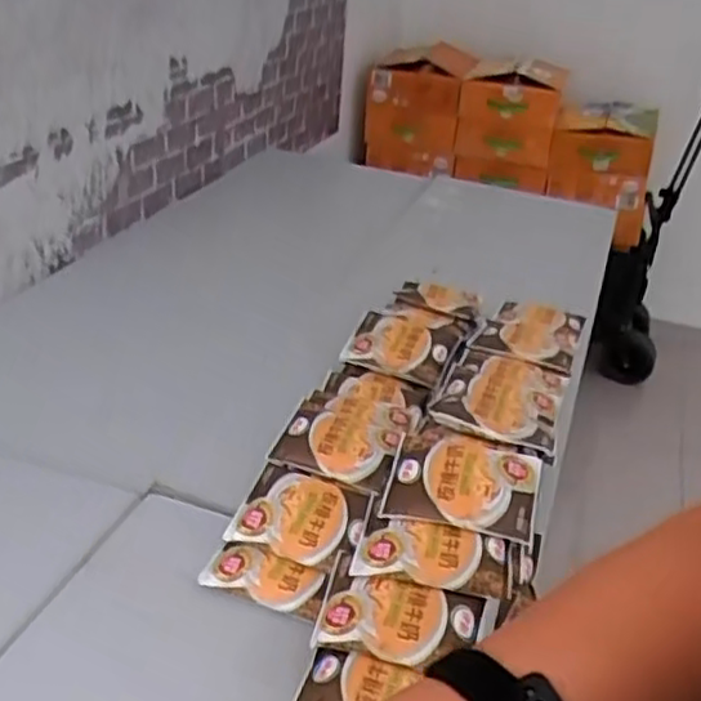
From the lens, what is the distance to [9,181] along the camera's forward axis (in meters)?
1.13

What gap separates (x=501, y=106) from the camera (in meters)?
2.25

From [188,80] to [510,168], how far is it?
1183 millimetres

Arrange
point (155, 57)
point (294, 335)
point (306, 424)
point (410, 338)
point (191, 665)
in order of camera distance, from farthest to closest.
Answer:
point (294, 335) → point (155, 57) → point (410, 338) → point (306, 424) → point (191, 665)

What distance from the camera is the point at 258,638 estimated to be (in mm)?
714

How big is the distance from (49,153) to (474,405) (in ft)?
2.46

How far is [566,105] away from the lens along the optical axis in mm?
2271

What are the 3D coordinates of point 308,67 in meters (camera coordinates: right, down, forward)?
(-0.105, -0.708, 2.055)

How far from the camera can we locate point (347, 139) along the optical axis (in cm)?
238.5

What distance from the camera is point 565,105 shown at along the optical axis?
2.29 meters

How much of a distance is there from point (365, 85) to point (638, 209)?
856 mm

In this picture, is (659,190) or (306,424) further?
(659,190)

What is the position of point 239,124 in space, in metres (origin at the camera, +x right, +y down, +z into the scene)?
(-0.242, -0.490, 1.781)

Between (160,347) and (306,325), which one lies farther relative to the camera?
(306,325)

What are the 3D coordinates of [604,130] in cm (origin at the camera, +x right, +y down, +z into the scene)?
(67.5, -58.3, 216.5)

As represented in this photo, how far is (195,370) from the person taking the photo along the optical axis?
5.544 feet

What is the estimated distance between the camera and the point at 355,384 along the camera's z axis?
97.5 centimetres

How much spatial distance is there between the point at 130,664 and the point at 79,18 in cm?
88.4

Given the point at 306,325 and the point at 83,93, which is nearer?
the point at 83,93

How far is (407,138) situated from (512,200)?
838 mm

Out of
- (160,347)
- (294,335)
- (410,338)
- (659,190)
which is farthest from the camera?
(659,190)

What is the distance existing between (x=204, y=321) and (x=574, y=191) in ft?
3.76

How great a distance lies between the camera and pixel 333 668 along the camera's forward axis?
62.9cm
